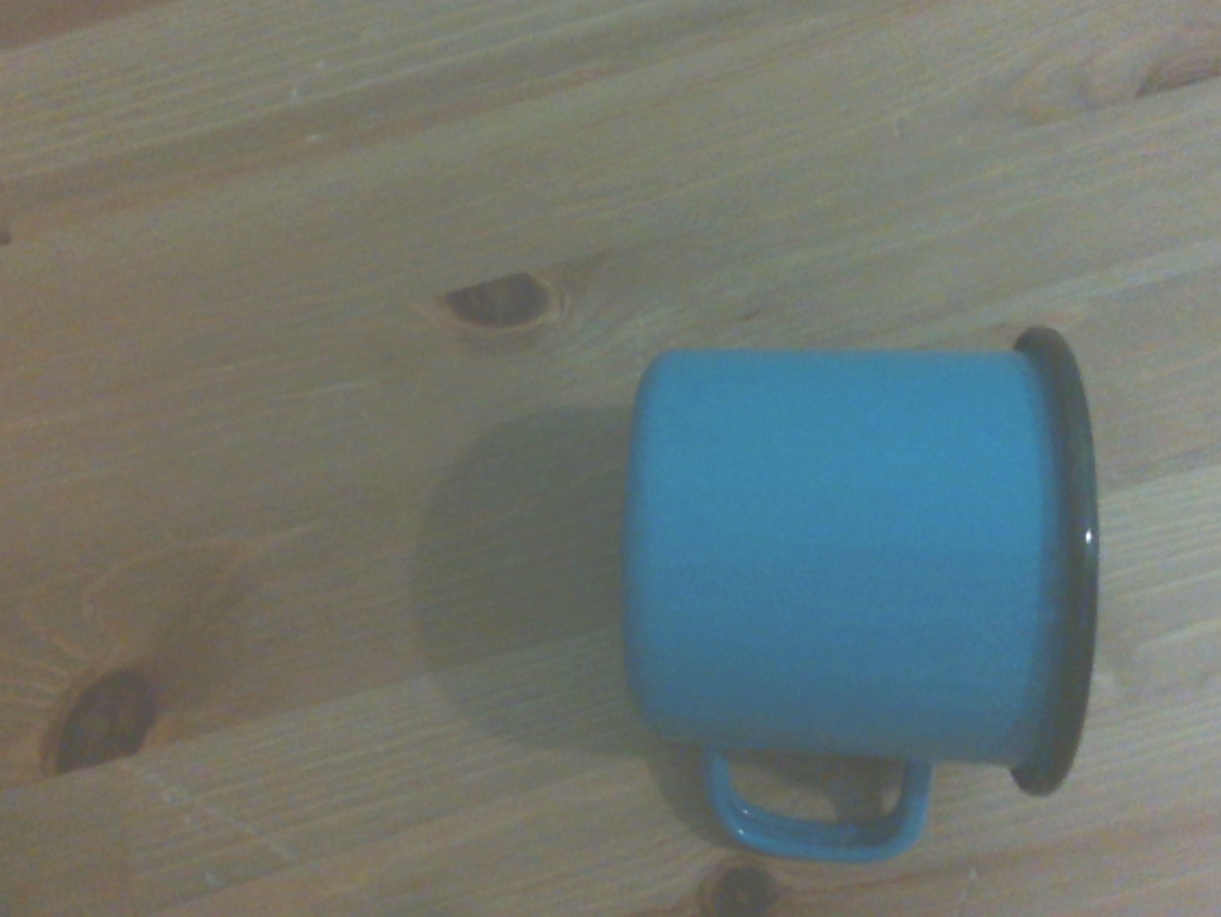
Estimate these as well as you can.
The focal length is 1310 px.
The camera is 31.2 cm above the table.
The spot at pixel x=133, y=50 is 0.0 cm above the table.
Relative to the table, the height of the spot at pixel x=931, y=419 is 8.1 cm.
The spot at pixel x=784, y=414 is 7.8 cm above the table.
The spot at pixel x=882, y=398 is 7.8 cm above the table.
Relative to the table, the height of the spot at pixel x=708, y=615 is 7.7 cm.
